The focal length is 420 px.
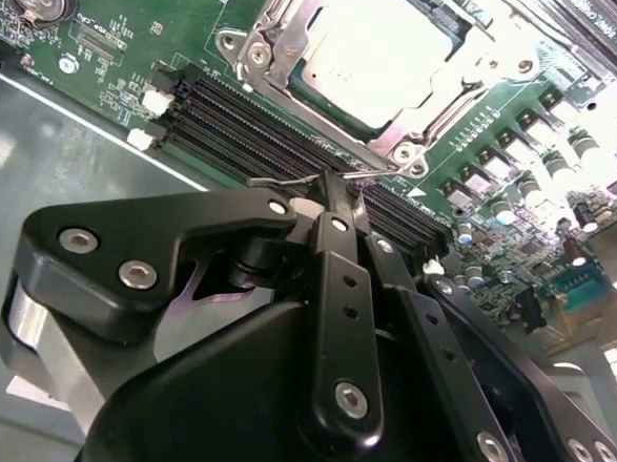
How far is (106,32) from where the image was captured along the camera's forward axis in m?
0.158

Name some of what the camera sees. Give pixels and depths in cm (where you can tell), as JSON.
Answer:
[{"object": "thin wire locking lever", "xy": [284, 180]}, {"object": "cpu cover", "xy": [266, 30], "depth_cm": 14.5}]

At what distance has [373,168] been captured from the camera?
0.607 ft

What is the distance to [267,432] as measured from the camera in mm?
61

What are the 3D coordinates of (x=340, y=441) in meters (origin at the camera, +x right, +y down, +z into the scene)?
(0.004, 0.030, 0.059)

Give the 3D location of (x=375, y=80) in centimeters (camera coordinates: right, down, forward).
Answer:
(2.5, -5.5, 15.1)

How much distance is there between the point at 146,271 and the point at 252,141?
11.8cm

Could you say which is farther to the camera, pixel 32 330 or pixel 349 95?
pixel 349 95

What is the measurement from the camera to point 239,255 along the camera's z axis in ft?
0.352

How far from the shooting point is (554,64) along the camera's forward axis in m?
0.147

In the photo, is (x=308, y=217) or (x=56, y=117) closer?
(x=308, y=217)

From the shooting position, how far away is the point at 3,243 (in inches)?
5.20

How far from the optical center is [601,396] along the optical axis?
0.608 feet

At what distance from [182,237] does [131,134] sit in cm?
10.3

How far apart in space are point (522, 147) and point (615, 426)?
12.4 cm

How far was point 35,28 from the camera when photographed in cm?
16.0

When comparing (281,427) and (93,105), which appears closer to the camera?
(281,427)

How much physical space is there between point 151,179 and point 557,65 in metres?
0.167
